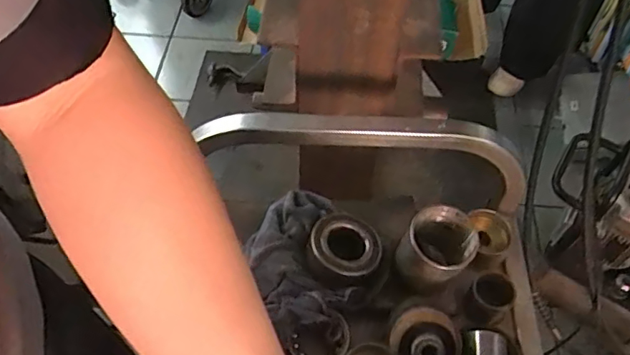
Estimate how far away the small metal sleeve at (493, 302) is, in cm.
60.6
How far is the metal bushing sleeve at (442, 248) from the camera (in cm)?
56.9
